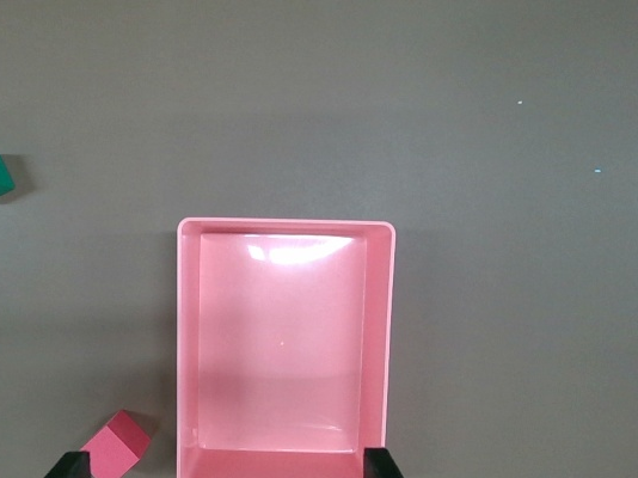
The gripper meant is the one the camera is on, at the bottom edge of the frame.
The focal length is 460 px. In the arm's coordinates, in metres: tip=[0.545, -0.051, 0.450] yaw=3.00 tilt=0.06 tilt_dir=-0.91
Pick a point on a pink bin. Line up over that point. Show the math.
Pink bin: at (286, 222)
Going straight down, the gripper lands at: (263, 308)
Offset right in the image ≈ 0.029 m
Offset up in the image ≈ 0.106 m
Image right, in the arm's axes = (cos(yaw), sin(yaw)) = (cos(3.00), sin(3.00)) = (-0.990, 0.141)
Image up, in the arm's axes = (-sin(yaw), cos(yaw)) = (-0.141, -0.990)
Move = offset right × image right + offset up × image up = 0.029 × (-0.990, 0.141) + 0.106 × (-0.141, -0.990) = (-0.044, -0.101) m
Target = tip + move = (0.545, -0.051) + (-0.044, -0.101) = (0.501, -0.152) m
Length of the move = √((-0.044)² + (-0.101)²) = 0.110 m
Lined up already (within 0.02 m)? 0.110 ≥ 0.02, so no
